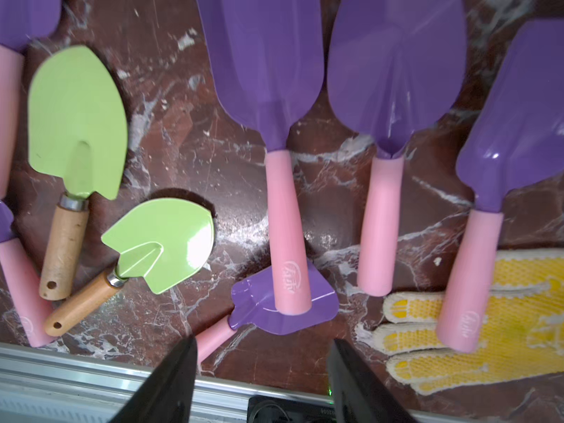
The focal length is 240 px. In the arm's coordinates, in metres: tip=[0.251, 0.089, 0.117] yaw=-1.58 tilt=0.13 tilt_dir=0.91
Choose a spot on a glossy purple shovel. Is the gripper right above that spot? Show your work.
Glossy purple shovel: pixel (542, 119)
Where the gripper would land: (273, 252)
Offset right in the picture ≈ 0.155 m
Offset up in the picture ≈ 0.078 m
Picture right, in the arm's axes = (cos(yaw), sin(yaw)) = (cos(-1.58), sin(-1.58)) = (-0.009, -1.000)
Picture up, in the arm's axes = (-sin(yaw), cos(yaw)) = (1.000, -0.009)
Move = offset right × picture right + offset up × picture up = 0.155 × (-0.009, -1.000) + 0.078 × (1.000, -0.009) = (0.077, -0.156) m
Target = tip + move = (0.251, 0.089) + (0.077, -0.156) = (0.328, -0.067) m
Distance to move = √(0.077² + (-0.156)²) = 0.174 m
Lined up (within 0.02 m)? 0.174 ≥ 0.02, so no
